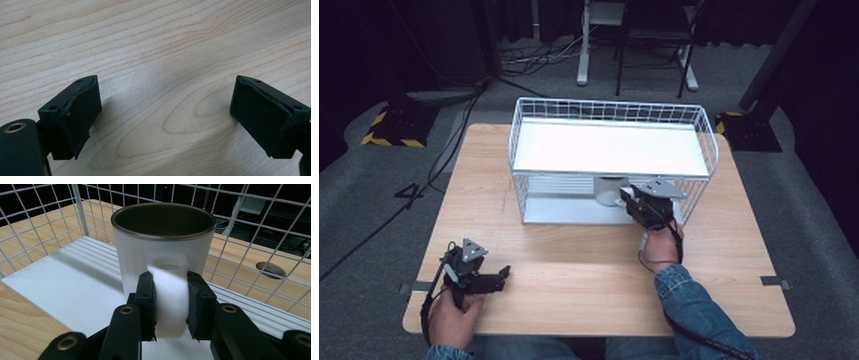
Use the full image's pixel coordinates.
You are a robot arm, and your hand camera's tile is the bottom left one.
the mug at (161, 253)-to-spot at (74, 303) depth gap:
0.105 m
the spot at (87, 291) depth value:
0.212 m
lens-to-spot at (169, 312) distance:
0.080 m
